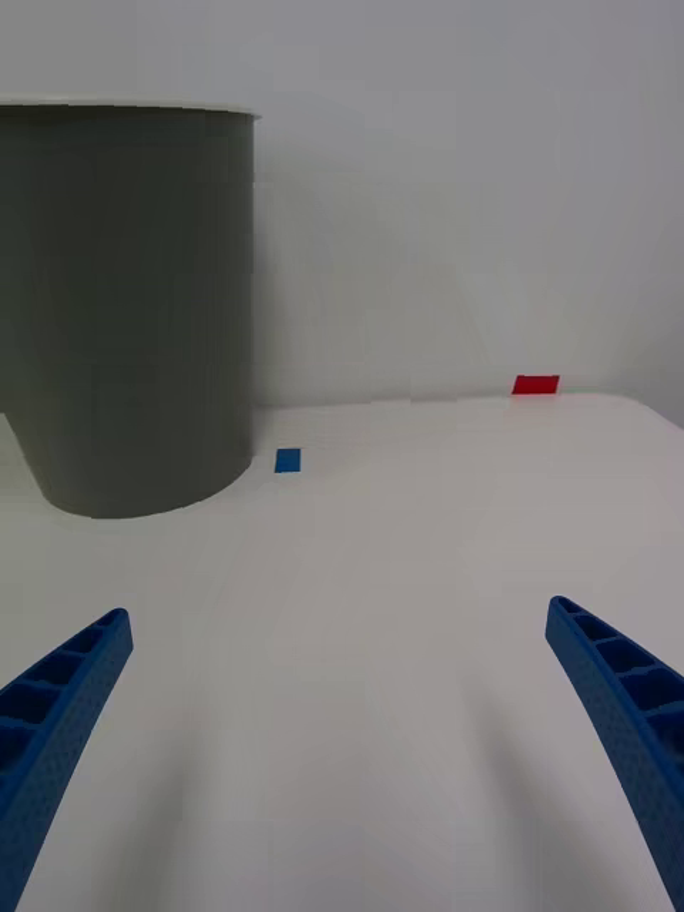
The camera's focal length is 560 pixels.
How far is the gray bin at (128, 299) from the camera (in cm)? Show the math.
Actual size: about 23.0 cm
Edge pixels: (126, 107), (126, 517)
Apparent size = 517 - 107 = 410 px
Depth = focal length * actual size / apparent size = 560 * 23.0 / 410 = 31.4 cm
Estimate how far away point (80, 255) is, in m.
0.275
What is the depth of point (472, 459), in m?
0.426
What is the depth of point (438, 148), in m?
0.441
